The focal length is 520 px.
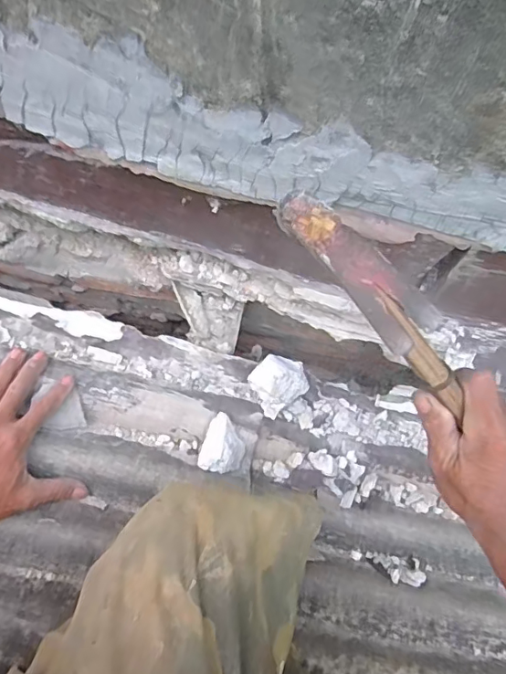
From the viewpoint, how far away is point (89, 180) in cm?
50.9

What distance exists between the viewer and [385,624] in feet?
1.907

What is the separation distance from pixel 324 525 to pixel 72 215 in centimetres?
44.7

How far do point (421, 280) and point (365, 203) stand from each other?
0.501ft

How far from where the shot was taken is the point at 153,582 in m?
0.394

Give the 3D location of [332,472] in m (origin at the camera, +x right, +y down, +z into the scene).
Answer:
(0.092, 0.156, 0.600)

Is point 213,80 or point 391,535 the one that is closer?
point 213,80

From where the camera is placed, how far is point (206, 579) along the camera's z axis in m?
0.398

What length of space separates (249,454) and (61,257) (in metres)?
0.348

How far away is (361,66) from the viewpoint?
1.118ft

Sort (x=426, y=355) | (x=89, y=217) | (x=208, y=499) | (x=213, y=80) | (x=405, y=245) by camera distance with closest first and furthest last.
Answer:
(x=426, y=355) < (x=213, y=80) < (x=208, y=499) < (x=405, y=245) < (x=89, y=217)

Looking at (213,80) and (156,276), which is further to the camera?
(156,276)

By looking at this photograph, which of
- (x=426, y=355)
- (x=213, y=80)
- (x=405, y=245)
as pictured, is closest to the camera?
(x=426, y=355)

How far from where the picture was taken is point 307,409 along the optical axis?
0.616 metres

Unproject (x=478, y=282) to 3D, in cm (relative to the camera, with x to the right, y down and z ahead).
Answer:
(23.9, -5.8, 55.3)

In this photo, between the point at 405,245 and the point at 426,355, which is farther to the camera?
the point at 405,245

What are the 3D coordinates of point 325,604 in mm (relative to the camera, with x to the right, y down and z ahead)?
(79, 290, 566)

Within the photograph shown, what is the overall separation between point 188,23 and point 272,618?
0.460m

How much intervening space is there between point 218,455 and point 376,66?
395 millimetres

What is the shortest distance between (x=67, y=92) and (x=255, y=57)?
0.514ft

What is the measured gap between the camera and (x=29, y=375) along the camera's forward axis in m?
0.537

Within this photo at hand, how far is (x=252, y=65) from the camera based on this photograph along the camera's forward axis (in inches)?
14.12

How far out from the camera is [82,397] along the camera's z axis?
558 millimetres
